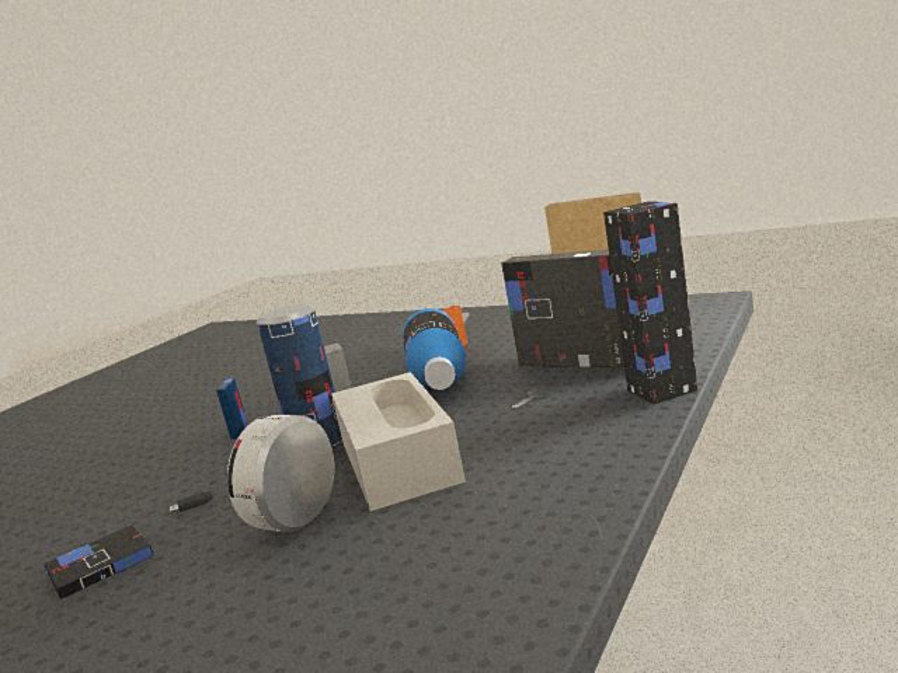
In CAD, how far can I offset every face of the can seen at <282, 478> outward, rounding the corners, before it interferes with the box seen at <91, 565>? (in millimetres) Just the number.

78

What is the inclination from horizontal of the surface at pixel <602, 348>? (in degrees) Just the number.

90

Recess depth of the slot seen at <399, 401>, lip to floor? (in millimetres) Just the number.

25

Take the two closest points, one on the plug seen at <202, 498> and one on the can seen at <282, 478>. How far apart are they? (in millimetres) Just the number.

89

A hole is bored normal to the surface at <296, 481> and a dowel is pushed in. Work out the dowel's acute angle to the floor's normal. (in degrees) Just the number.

90

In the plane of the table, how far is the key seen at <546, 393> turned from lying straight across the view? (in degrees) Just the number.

42

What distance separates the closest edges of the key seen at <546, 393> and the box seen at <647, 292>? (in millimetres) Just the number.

68

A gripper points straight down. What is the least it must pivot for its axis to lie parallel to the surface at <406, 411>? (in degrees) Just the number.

89

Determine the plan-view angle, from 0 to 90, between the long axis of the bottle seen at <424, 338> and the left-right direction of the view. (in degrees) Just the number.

85

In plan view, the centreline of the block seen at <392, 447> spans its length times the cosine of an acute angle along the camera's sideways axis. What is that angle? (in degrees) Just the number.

74

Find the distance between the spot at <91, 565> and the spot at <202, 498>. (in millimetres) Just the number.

106

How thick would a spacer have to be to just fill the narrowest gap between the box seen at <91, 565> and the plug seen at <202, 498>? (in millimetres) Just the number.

32

